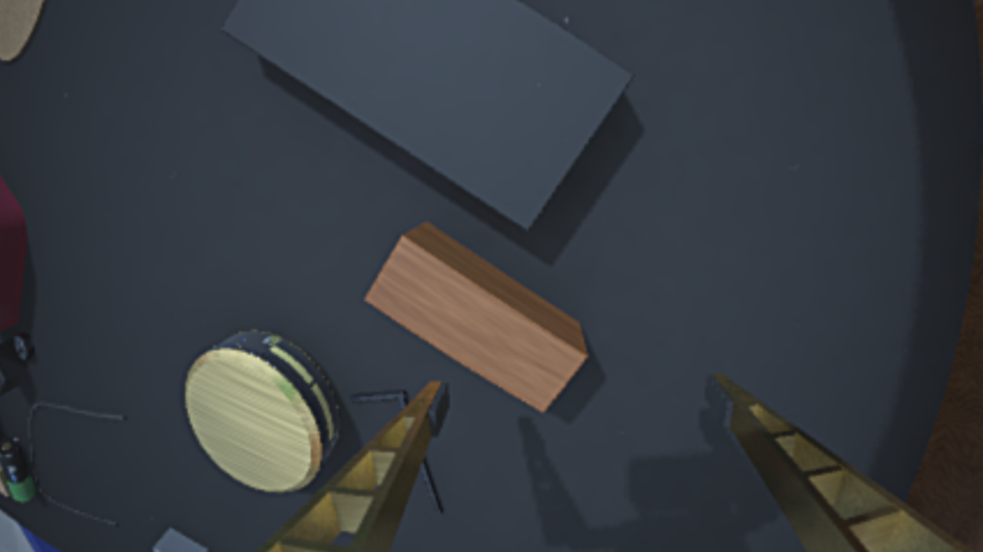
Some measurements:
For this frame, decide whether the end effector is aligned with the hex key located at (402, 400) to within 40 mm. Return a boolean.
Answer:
False
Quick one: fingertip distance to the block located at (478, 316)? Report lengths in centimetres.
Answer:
I'd put it at 5.2 cm.
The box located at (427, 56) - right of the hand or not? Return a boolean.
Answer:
False
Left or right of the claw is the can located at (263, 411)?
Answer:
Should be left.
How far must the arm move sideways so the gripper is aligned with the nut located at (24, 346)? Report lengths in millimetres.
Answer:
Close to 427 mm left.
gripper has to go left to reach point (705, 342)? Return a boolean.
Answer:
False
